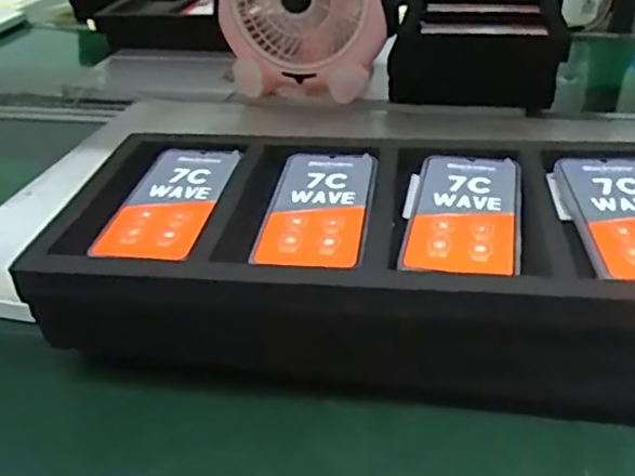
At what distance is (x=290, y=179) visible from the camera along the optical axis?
53.5cm

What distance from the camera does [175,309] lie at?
43.4cm

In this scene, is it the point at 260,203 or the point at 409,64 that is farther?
the point at 409,64

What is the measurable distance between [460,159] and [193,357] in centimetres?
27.4

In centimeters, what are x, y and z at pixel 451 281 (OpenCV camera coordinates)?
(8.3, 2.7, 40.2)

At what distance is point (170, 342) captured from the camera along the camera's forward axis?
463mm

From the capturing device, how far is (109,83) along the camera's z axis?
1.026 meters

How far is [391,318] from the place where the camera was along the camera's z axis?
41.3 cm

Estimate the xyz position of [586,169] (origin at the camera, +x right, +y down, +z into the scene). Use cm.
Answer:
(21.7, -5.5, 52.5)

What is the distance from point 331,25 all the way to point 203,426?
0.653m

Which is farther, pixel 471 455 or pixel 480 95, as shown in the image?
pixel 480 95

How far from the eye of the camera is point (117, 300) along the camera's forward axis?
43.3cm

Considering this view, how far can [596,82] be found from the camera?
4.164 feet

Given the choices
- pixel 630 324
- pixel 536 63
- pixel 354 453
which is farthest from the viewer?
pixel 536 63

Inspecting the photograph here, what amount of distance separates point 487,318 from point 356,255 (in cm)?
9.6

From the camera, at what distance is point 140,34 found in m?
1.154

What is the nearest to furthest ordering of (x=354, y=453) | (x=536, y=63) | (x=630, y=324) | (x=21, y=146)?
(x=630, y=324)
(x=354, y=453)
(x=536, y=63)
(x=21, y=146)

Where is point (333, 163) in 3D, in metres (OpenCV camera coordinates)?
(0.014, -0.063, 0.557)

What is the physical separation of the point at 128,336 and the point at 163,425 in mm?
68

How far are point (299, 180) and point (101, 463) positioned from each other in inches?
10.12

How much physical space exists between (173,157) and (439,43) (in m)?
0.459

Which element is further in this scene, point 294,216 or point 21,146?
point 21,146

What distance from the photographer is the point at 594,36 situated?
3.979 feet
